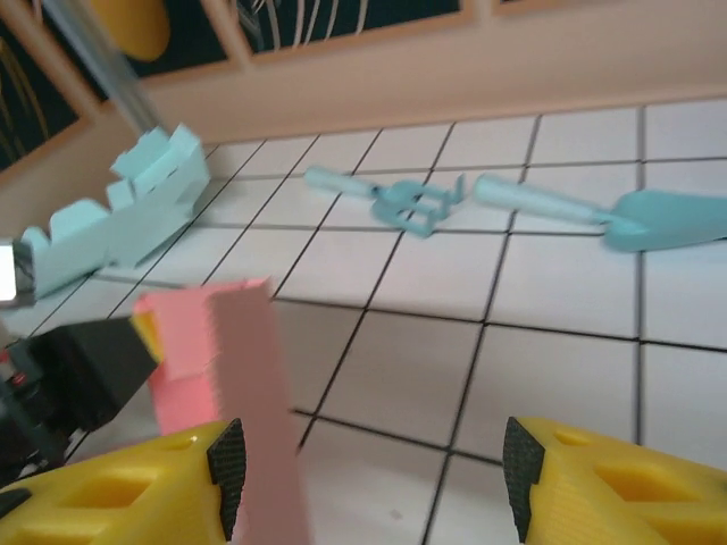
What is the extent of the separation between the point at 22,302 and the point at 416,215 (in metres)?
0.325

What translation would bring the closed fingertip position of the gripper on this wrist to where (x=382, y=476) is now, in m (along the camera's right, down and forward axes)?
(0.010, 0.089, 0.184)

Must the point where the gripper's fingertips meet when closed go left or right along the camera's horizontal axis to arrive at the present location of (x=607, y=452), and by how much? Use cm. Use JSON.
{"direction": "right", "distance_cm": 3.8}

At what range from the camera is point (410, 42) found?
539mm

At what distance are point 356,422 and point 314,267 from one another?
0.582 ft

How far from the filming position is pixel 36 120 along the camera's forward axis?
2.179 feet

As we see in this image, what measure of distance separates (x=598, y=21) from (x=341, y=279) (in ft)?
1.215

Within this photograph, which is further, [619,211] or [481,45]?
[481,45]

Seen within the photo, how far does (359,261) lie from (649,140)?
29.6 cm

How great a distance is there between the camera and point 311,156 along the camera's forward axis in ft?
1.999

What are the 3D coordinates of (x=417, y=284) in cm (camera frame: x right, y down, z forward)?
(4.6, 0.6, 38.2)

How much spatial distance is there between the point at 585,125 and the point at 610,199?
12.8 cm

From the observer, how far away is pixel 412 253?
410 millimetres

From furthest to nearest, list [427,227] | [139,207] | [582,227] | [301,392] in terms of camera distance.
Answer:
[139,207] → [427,227] → [582,227] → [301,392]

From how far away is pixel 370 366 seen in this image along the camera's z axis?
1.109 feet

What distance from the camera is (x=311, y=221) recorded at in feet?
1.634

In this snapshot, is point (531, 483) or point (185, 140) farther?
point (185, 140)

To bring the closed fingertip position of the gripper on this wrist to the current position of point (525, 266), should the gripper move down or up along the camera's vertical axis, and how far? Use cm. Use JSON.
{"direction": "up", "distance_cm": 4.3}

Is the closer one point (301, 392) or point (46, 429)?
point (46, 429)

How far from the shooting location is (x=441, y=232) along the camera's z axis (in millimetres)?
419

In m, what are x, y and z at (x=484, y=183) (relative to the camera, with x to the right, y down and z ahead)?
(0.107, -0.083, 0.396)

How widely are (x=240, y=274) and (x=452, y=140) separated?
0.287 m

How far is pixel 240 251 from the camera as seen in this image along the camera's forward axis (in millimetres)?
500

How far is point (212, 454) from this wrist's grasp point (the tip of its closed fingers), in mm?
32

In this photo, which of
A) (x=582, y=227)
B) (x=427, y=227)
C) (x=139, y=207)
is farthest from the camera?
(x=139, y=207)

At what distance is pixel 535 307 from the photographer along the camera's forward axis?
1.080 feet

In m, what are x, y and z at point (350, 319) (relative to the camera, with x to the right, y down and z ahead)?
(-0.011, 0.035, 0.377)
